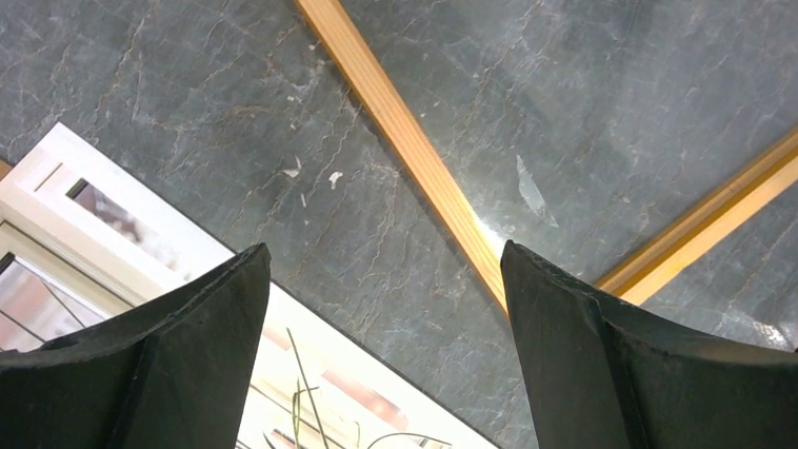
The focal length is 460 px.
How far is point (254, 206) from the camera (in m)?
0.264
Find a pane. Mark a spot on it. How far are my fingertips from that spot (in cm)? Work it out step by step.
Where the fingertips would meet: at (386, 254), depth ~ 14.9 cm
Pane: at (85, 195), depth ~ 24.3 cm
Ahead = object depth - fingertip depth = 24.3 - 14.9 = 9.4 cm
Right of the fingertips ~ -16.3 cm
Down from the fingertips ~ -2.0 cm
Distance = sqrt(ahead**2 + right**2 + down**2) = sqrt(9.4**2 + (-16.3)**2 + (-2.0)**2) = 18.9 cm
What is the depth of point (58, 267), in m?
0.241
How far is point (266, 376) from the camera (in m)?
0.271
